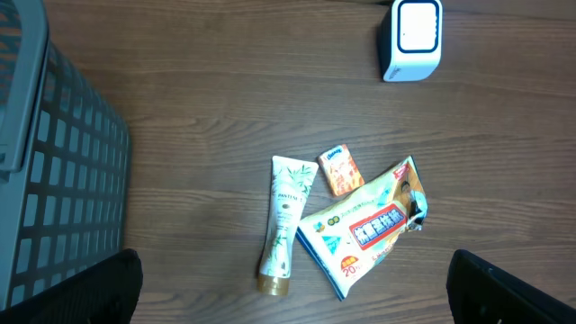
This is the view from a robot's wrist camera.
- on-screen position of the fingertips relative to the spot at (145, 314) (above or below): above
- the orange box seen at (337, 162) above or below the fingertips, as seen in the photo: above
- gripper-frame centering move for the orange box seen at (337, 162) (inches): 3.1 to the right, 5.5 down
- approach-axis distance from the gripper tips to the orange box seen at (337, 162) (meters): 0.364
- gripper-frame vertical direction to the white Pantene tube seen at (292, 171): down
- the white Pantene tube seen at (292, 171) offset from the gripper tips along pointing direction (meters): 0.355
